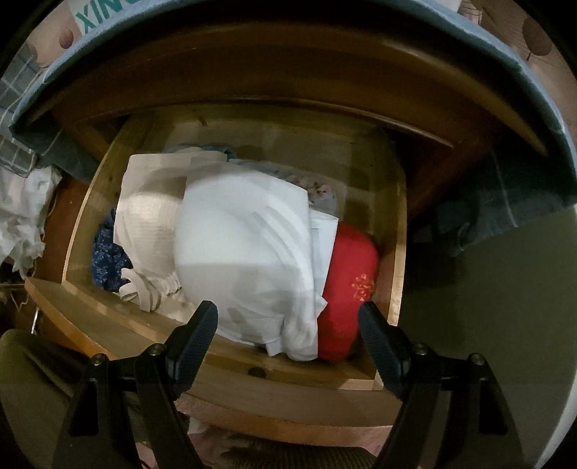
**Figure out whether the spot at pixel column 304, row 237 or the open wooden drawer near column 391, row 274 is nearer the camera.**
Looks like the spot at pixel column 304, row 237.

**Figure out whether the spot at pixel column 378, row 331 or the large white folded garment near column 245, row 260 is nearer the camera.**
Looks like the spot at pixel column 378, row 331.

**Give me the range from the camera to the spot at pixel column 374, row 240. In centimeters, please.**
About 22.7 cm from the camera.

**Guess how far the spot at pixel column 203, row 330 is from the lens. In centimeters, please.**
It's about 8.7 cm away.

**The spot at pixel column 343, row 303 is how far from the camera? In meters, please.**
Maybe 0.178 m.

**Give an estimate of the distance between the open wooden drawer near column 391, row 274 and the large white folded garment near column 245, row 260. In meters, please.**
Roughly 0.117 m.

